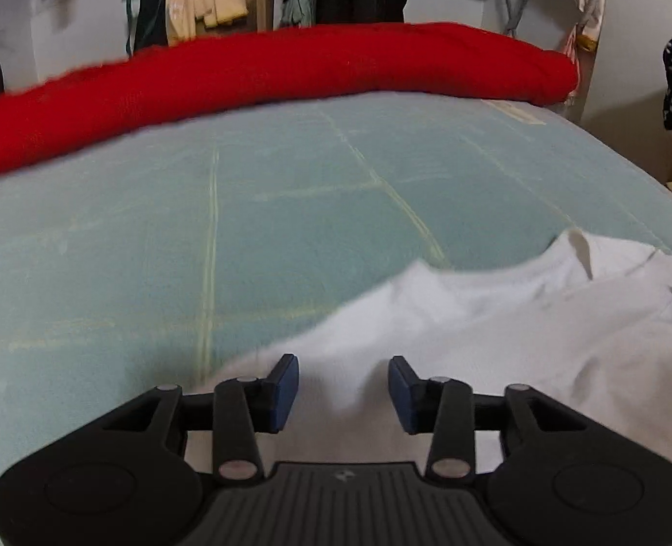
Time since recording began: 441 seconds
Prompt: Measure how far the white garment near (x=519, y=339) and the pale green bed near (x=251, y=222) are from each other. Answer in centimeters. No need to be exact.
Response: 19 centimetres

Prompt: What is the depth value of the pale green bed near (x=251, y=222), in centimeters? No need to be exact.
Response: 25 centimetres

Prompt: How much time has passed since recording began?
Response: 441 seconds

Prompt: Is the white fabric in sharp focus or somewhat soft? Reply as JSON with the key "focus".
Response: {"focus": "somewhat soft"}

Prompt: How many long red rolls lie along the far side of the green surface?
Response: There is one long red roll.

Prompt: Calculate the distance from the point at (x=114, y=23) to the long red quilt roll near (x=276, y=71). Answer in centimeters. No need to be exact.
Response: 179 centimetres

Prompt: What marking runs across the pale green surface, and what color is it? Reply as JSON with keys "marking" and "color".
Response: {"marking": "lines", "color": "yellow"}

